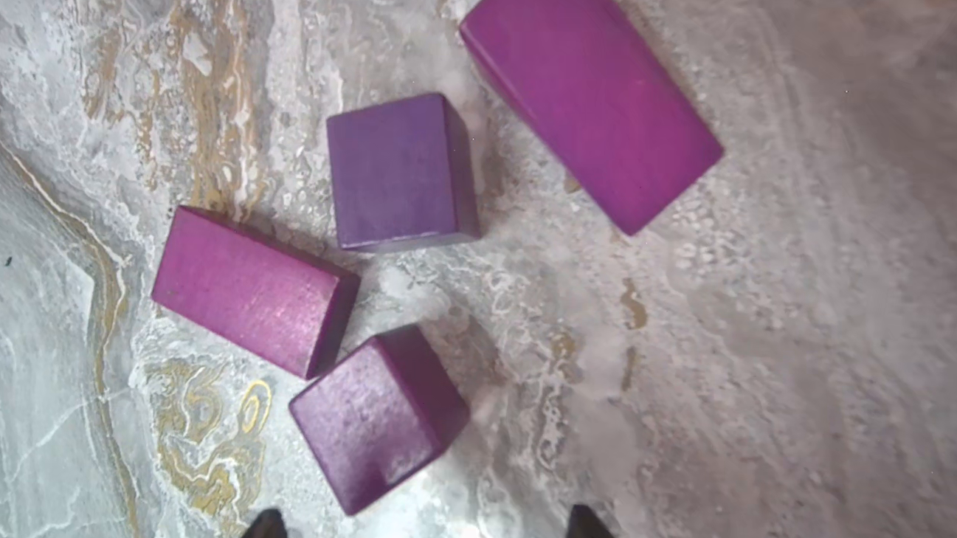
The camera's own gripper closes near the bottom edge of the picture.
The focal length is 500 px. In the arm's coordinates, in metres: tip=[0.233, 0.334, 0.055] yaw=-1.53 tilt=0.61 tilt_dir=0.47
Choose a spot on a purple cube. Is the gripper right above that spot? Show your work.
Purple cube: pixel (376, 416)
Where the gripper would land: (464, 465)
Error right in the picture ~ -0.014 m
Error up in the picture ~ 0.018 m
Picture right, in the arm's axes = (cos(yaw), sin(yaw)) = (cos(-1.53), sin(-1.53)) = (0.041, -0.999)
Picture up, in the arm's axes = (-sin(yaw), cos(yaw)) = (0.999, 0.041)
Move = error right * picture right + error up * picture up = -0.014 * (0.041, -0.999) + 0.018 * (0.999, 0.041) = (0.017, 0.015) m
Goal = tip + move = (0.233, 0.334) + (0.017, 0.015) = (0.250, 0.349) m
Length of the move = sqrt(0.017**2 + 0.015**2) = 0.023 m
Lined up (within 0.02 m)? 0.023 >= 0.02, so no
